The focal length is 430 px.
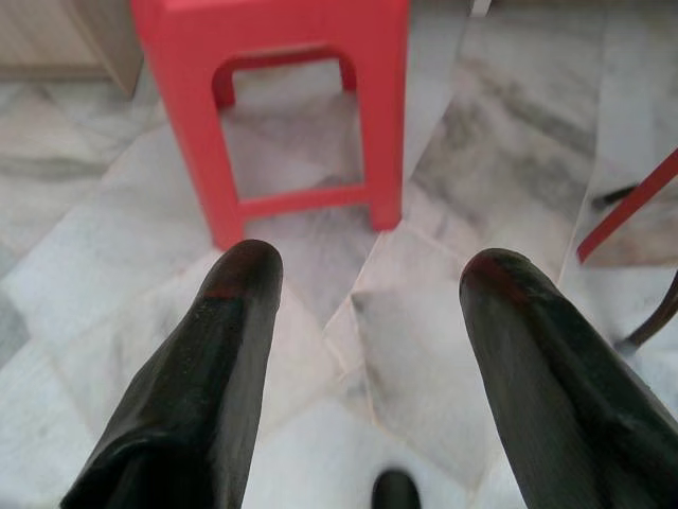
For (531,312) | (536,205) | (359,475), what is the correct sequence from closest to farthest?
1. (531,312)
2. (359,475)
3. (536,205)

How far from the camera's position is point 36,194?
837 mm

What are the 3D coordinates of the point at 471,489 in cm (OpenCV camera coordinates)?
(18.4, 33.6, 61.4)

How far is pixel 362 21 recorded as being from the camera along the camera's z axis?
0.42 m

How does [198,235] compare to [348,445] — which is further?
[198,235]

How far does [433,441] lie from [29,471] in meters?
0.60

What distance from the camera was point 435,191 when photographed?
82.9 cm

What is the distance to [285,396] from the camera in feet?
2.21

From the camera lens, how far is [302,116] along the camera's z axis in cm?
89.3

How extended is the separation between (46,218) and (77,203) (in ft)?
0.21

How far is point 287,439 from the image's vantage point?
648 millimetres

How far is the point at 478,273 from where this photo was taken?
3.83 inches

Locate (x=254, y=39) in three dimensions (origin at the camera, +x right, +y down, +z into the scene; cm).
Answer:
(-8.5, -20.7, 42.0)

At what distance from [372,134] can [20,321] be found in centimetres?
66.9

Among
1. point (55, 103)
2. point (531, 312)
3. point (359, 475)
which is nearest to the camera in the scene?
point (531, 312)

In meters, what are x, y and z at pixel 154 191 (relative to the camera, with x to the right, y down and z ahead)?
(-0.362, -0.118, 0.832)

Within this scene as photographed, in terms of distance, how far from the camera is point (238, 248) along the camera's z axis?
0.326 feet

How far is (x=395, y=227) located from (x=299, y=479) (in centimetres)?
44.0

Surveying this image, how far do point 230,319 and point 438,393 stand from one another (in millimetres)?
660

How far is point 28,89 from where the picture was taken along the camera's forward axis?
36.47 inches

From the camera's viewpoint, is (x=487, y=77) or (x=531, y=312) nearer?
(x=531, y=312)

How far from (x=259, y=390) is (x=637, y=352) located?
0.80 m
